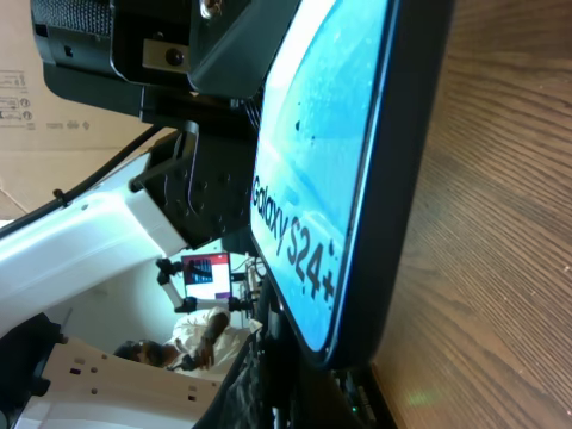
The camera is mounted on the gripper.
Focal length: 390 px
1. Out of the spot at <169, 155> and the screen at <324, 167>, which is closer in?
screen at <324, 167>
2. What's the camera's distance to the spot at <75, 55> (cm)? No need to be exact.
19
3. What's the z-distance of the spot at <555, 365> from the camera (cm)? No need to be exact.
20
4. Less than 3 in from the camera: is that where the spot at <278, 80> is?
Nope
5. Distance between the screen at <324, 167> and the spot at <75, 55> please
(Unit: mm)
181
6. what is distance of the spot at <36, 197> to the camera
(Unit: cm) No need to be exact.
83
